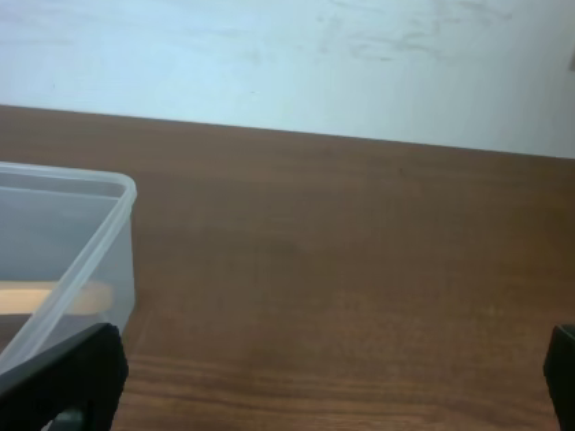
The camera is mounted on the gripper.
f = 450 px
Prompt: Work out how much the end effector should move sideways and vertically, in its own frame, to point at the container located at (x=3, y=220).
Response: left by 222 millimeters, down by 74 millimeters

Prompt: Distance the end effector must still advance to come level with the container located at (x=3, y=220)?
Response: 184 millimeters

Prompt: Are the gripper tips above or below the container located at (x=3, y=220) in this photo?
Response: below

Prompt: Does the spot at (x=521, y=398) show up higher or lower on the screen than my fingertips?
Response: lower

